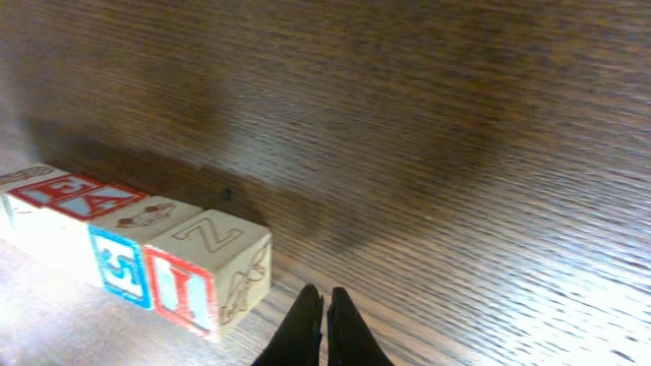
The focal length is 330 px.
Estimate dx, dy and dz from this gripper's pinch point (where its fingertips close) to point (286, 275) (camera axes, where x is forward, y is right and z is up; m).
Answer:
(0.030, -0.013, 0.000)

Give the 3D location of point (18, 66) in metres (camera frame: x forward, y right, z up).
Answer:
(0.163, -0.151, 0.057)

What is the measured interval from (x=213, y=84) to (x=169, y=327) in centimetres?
13.8

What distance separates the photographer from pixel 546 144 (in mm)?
74

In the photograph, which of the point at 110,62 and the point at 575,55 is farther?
the point at 110,62

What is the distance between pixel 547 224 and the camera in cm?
7.9

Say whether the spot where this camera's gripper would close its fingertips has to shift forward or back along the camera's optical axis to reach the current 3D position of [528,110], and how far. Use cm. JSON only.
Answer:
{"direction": "back", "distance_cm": 2.1}

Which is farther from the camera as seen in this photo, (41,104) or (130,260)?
(41,104)

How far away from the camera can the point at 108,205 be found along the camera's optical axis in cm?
13.3

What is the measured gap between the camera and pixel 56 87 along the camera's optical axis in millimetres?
154

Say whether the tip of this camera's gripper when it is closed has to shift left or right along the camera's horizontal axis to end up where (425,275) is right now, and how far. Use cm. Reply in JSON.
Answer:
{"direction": "right", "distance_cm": 3.1}

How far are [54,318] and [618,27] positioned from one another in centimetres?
35.3

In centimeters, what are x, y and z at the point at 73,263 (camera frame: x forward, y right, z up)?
(13.4, -10.2, -3.3)

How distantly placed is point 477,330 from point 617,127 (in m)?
0.06

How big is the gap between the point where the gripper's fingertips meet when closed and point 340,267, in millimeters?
19

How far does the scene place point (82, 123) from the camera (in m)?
0.15

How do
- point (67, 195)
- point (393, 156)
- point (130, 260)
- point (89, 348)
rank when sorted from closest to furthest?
point (393, 156), point (130, 260), point (67, 195), point (89, 348)

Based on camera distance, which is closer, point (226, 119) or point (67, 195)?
point (226, 119)

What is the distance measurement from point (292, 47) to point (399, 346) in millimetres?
102

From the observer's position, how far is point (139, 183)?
0.15m

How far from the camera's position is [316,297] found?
0.283 ft

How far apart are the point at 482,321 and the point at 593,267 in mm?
32

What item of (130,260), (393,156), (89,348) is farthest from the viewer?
(89,348)

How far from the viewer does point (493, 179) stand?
8.1cm

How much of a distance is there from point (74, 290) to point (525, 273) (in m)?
0.26

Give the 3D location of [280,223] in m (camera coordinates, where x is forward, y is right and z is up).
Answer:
(0.117, -0.015, -0.015)

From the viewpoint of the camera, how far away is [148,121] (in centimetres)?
13.2
